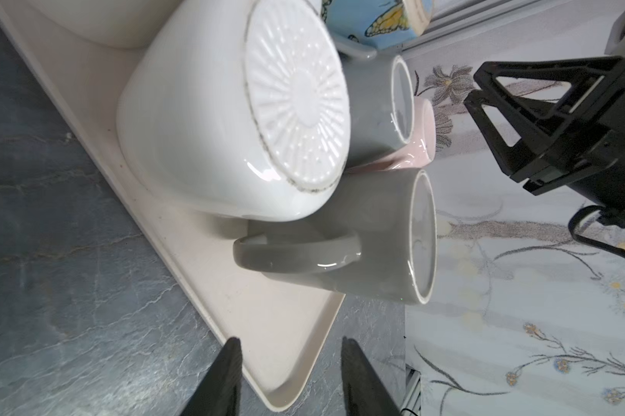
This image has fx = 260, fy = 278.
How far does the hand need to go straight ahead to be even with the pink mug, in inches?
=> Looks like 5.4 inches.
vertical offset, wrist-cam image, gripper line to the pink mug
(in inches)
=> A correction of 1.0 inches up.
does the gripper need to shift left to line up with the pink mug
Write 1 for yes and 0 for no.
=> 0
